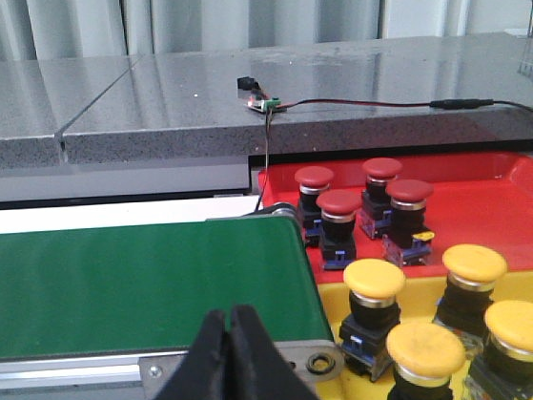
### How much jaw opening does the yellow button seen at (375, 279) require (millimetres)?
37

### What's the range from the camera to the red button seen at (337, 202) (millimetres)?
391

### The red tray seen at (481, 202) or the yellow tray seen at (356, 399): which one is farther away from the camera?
red tray

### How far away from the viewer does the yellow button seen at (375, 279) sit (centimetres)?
30

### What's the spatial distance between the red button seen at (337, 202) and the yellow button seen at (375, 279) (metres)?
0.11

